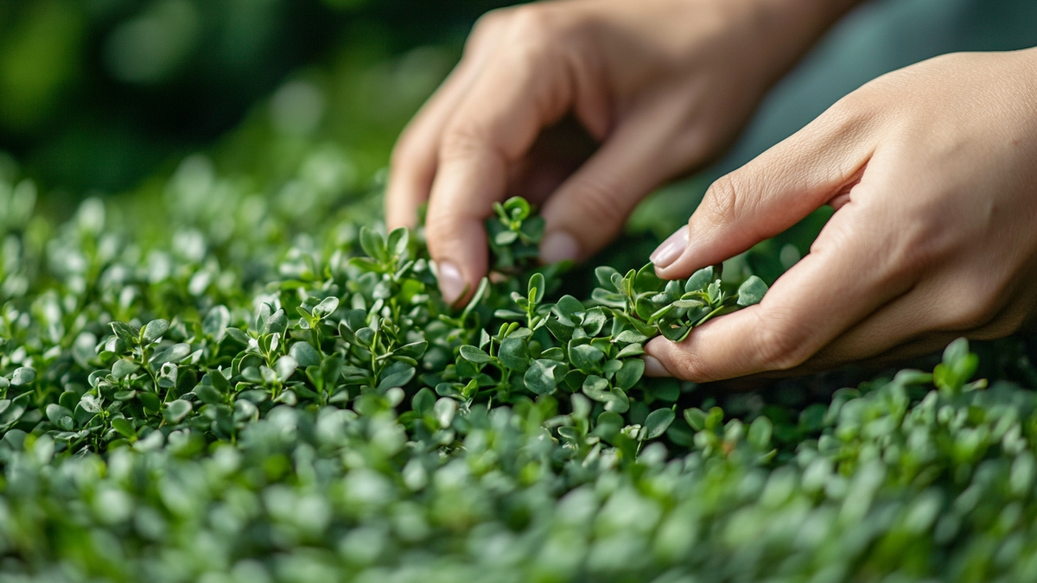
**i need the depth for the pinched sprig located at [671, 299]
No need to be exact.**
~0.27m.

**Between the sprig of plant located at [514, 235] and the pinched sprig located at [671, 299], how far is it? No need to be exact.**
~0.06m.

**What's the distance between the point at [774, 45] and the point at [645, 72]? No need to be exact.**
~0.07m.

**How far away from the viewer does the point at [645, 72] sit? No need to be exact.**
~0.38m.

**Please compare the point at [774, 45] and the sprig of plant located at [514, 235] and say which is nearer to the camera.**
The sprig of plant located at [514, 235].

**Tell me: the point at [630, 308] or the point at [543, 76], which is nearer the camera?**
The point at [630, 308].

